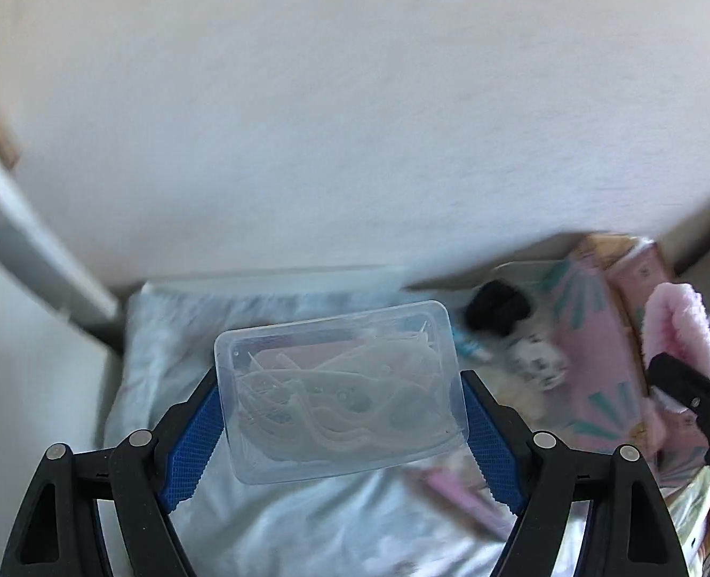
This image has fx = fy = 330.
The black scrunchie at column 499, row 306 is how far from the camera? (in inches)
about 13 inches
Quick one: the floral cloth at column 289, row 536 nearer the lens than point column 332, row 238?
yes
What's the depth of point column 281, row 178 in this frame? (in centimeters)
about 24 centimeters
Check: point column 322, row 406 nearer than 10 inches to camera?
yes
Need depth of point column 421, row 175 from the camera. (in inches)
about 10 inches
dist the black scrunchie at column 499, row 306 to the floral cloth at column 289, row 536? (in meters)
about 0.31 meters
